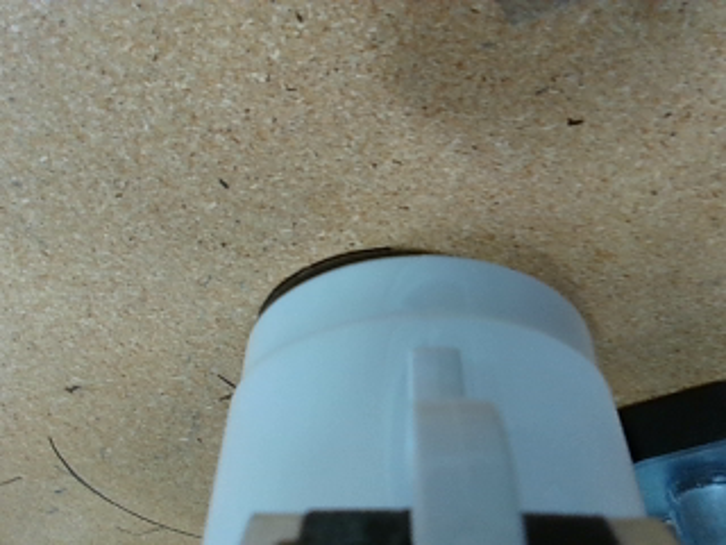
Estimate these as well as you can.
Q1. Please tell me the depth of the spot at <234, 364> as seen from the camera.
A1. 322 millimetres

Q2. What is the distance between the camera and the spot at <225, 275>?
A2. 276 millimetres

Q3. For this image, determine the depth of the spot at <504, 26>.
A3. 202 millimetres

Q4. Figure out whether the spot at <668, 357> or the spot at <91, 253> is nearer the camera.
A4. The spot at <91, 253>

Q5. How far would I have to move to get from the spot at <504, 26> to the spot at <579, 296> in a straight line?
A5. 132 millimetres

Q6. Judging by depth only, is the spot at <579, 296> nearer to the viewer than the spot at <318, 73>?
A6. No

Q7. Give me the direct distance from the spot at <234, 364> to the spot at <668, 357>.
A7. 204 millimetres

